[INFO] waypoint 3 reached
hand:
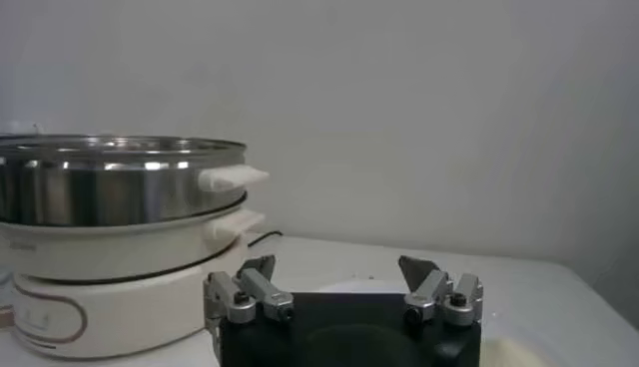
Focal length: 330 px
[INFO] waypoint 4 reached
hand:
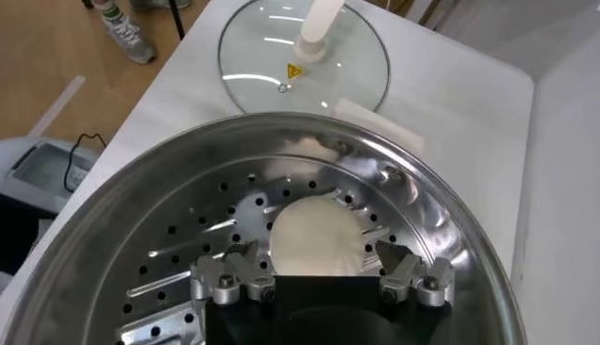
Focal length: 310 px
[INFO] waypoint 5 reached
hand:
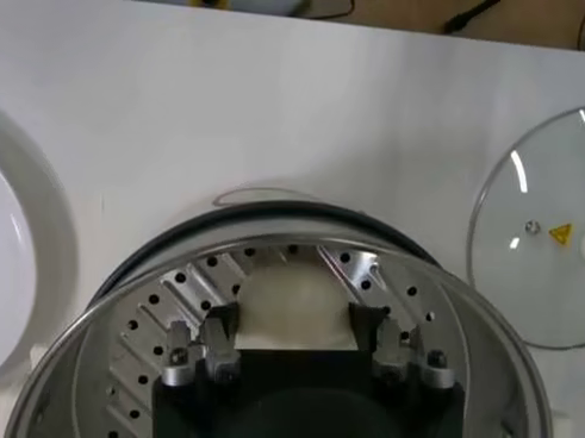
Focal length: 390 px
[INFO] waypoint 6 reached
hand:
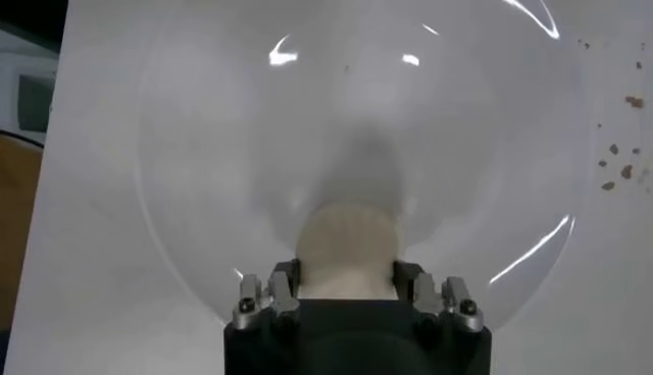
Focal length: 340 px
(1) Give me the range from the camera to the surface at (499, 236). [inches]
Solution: ~9.9 inches.
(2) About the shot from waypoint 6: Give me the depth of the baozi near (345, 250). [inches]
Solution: ~9.0 inches.
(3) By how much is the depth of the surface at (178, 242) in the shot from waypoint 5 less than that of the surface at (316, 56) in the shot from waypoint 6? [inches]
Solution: 1.5 inches.
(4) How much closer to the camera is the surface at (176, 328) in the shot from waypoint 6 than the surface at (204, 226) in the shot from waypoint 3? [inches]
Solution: 4.7 inches.
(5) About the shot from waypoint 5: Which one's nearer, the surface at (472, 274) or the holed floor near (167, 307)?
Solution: The holed floor near (167, 307).
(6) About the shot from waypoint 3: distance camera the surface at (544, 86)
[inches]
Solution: ~22.7 inches.
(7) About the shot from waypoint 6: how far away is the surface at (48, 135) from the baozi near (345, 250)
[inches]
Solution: ~9.4 inches.
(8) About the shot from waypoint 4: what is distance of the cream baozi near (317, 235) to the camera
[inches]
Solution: ~8.8 inches.
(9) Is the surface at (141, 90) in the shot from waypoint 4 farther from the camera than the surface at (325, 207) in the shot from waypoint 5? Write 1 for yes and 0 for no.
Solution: 1
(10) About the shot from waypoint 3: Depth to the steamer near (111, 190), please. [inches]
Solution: ~11.6 inches.
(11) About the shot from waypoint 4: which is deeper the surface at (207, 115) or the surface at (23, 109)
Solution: The surface at (23, 109).
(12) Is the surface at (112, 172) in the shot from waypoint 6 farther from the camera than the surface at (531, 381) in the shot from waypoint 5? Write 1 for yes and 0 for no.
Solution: 1
